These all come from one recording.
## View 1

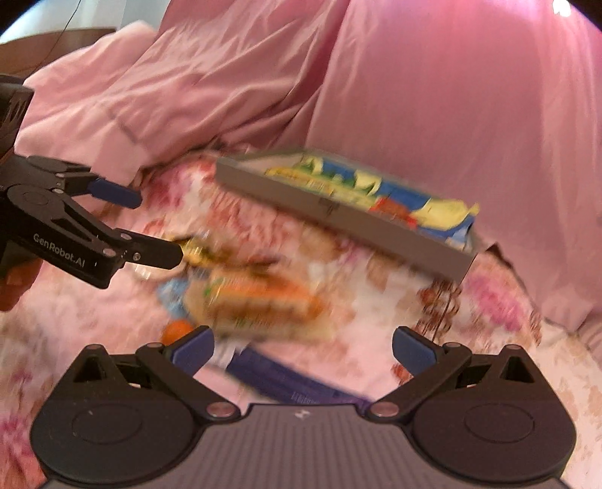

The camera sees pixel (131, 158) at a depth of 0.357 m.
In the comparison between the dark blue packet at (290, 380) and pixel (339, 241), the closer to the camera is the dark blue packet at (290, 380).
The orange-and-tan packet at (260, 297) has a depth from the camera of 0.238 m.
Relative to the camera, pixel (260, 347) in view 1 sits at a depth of 0.258 m.
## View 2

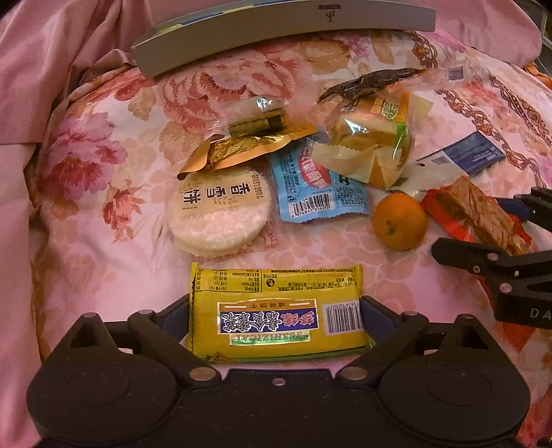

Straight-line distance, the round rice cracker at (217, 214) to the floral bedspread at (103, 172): 0.139 m.
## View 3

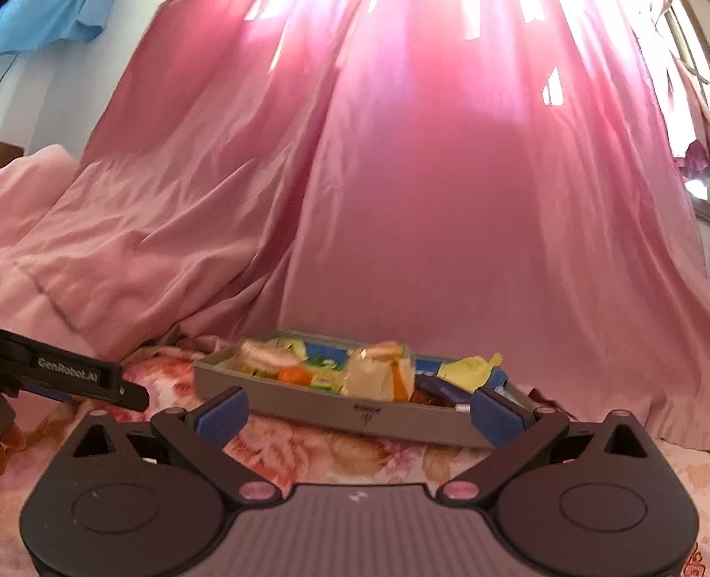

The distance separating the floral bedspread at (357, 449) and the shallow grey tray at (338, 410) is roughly 0.047 m.
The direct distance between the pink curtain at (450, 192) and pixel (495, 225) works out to 0.107 m.
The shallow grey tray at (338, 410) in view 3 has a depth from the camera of 0.299 m.
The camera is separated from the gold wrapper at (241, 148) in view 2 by 0.179 m.
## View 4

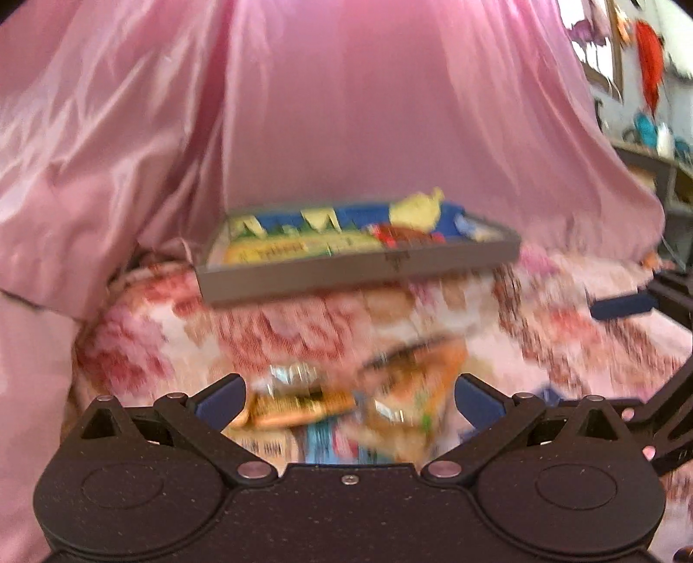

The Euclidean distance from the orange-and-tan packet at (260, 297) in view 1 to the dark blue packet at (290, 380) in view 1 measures 0.076 m.
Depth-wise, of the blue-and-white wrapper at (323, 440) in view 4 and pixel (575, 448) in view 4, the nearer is pixel (575, 448) in view 4.
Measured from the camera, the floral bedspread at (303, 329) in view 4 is 0.305 m away.
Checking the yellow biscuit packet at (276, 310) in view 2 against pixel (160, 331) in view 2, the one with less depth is pixel (160, 331) in view 2.
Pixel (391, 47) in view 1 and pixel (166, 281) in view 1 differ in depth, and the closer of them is pixel (166, 281) in view 1.
